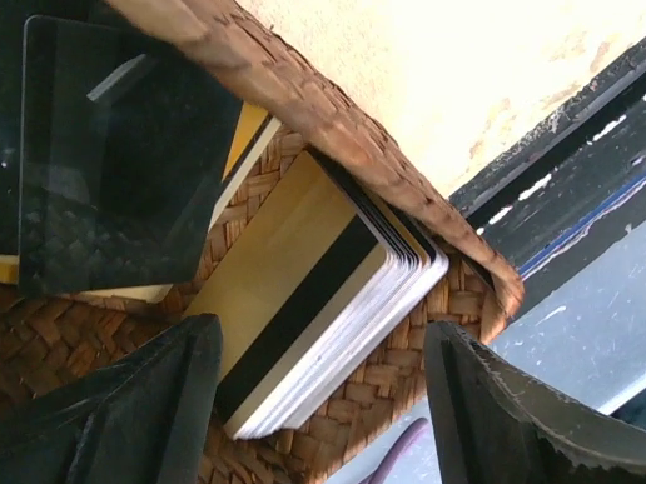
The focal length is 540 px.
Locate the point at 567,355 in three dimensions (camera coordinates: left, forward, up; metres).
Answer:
(-0.209, 0.450, -0.097)

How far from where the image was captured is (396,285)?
0.16 metres

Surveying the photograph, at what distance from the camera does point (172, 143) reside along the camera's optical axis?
15.5 centimetres

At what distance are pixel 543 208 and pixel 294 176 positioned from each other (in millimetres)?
157

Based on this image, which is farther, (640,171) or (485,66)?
(640,171)

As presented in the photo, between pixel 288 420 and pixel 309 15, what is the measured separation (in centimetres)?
13.2

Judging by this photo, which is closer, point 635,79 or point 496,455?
point 496,455

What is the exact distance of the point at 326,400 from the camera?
0.19 metres

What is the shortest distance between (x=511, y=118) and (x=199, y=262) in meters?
0.14

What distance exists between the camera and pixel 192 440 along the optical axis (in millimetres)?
122

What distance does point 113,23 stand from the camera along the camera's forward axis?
128mm

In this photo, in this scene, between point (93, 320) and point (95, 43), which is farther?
point (93, 320)

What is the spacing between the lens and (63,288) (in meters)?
0.17

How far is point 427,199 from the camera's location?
10.6 centimetres

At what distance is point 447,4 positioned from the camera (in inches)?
6.70

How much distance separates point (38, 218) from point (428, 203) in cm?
10.9

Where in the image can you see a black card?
(124, 154)

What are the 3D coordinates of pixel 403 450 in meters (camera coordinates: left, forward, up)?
(-0.063, 0.415, -0.161)
